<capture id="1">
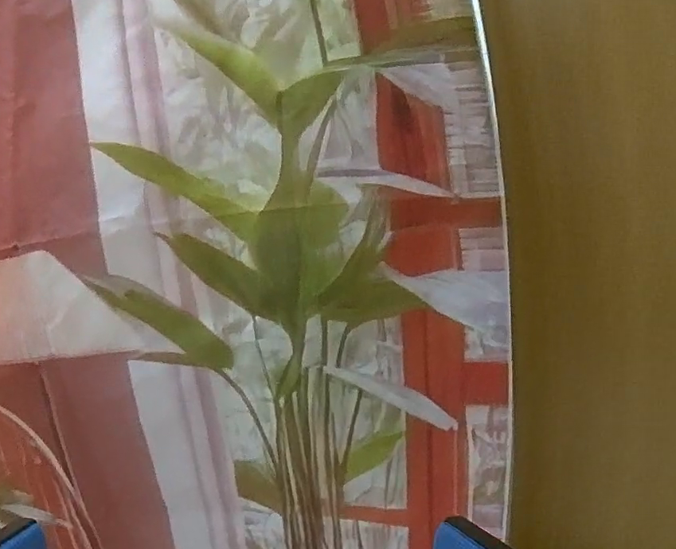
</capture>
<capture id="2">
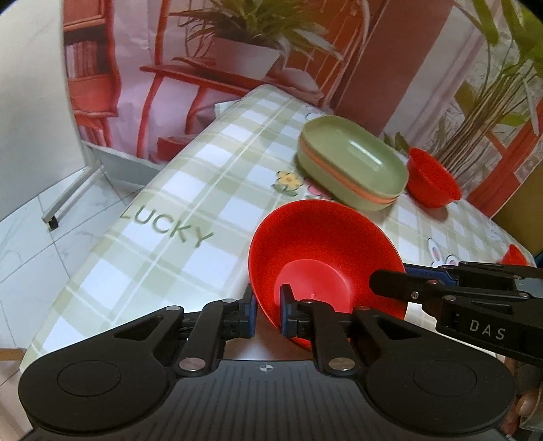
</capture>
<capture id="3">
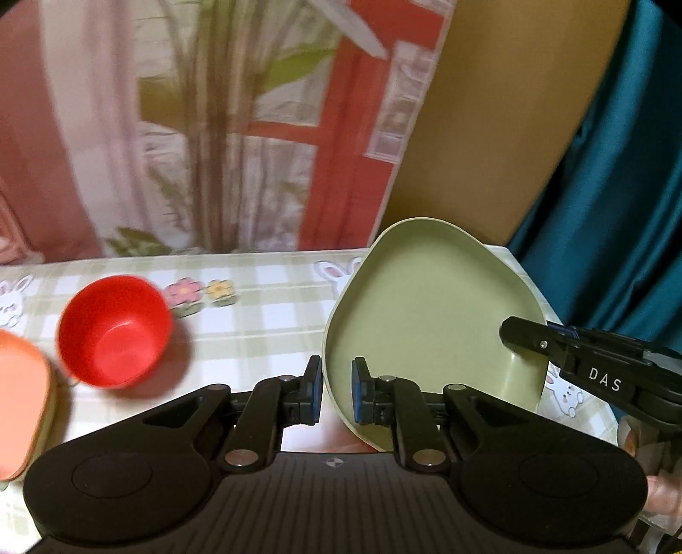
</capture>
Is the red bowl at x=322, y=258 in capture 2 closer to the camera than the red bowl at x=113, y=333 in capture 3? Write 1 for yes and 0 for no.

1

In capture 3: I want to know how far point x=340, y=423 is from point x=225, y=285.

20.0cm.

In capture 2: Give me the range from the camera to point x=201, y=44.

42.8cm.

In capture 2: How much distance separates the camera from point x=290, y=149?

34.1cm.

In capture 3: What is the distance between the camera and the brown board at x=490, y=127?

40.7cm.

